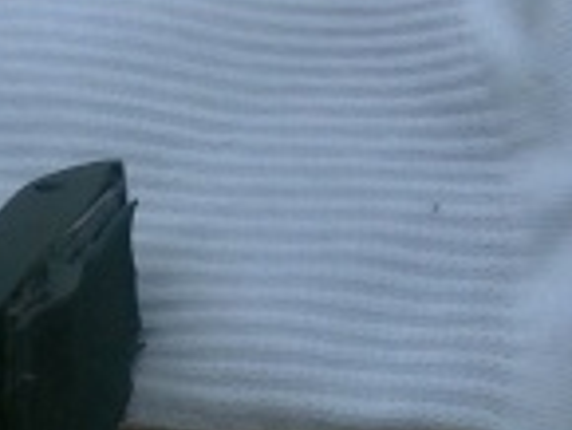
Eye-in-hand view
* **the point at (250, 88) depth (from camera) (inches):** 5
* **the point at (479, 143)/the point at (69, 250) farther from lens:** point at (479, 143)
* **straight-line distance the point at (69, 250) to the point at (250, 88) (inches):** 2
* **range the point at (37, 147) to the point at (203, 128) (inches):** 1
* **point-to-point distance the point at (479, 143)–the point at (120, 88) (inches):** 2
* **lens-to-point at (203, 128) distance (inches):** 5
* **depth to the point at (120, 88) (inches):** 5
